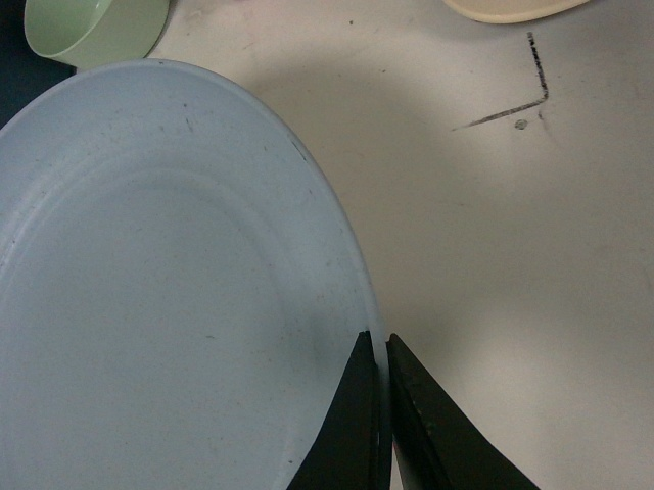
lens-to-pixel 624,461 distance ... 14.3 centimeters
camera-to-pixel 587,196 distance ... 16.2 centimeters
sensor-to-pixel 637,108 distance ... 15.8 centimeters
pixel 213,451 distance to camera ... 13.0 centimeters
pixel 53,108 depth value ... 15.9 centimeters
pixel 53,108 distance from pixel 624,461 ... 25.1 centimeters
